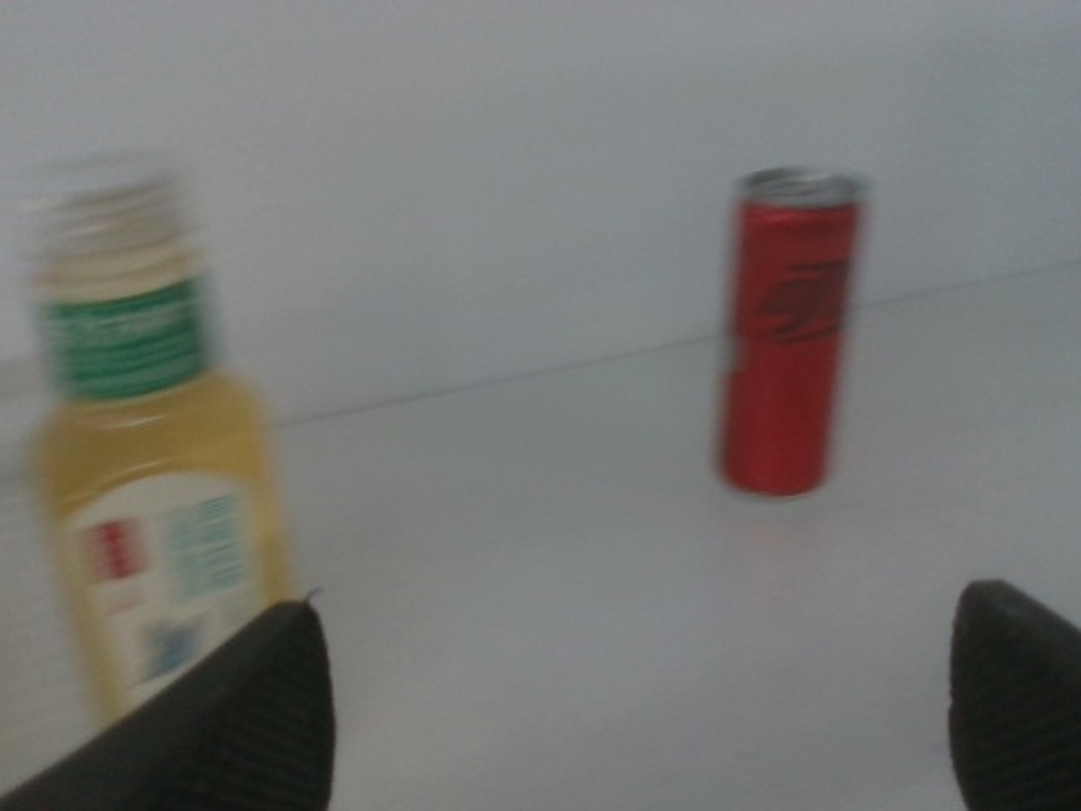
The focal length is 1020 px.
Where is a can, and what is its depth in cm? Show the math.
Position in the image: (789, 332)
Opposite edges: (757, 491), (805, 171)
Size in the image = √((805 − 757)² + (491 − 171)²) = 324 px
Physical size ≈ 14.9 cm
Distance from the camera = focal length × physical size / size in the image = 1020 × 14.9 / 324 = 46.9 cm
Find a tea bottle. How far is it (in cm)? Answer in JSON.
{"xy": [143, 440], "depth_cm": 27.3}
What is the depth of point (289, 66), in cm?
50.3
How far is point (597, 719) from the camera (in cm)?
36.2
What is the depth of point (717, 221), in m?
0.637
